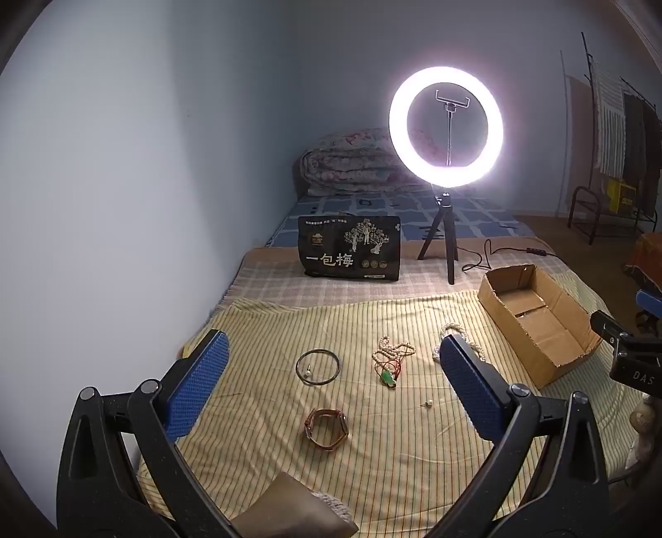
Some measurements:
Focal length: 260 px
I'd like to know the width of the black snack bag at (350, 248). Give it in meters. 0.145 m
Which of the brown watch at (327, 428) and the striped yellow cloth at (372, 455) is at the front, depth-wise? the striped yellow cloth
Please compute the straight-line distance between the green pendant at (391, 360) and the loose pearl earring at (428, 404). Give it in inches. 4.0 in
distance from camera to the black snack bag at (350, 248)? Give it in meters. 0.578 m
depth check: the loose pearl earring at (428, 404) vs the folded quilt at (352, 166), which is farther the folded quilt
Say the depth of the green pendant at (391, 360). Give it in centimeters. 38.8 cm
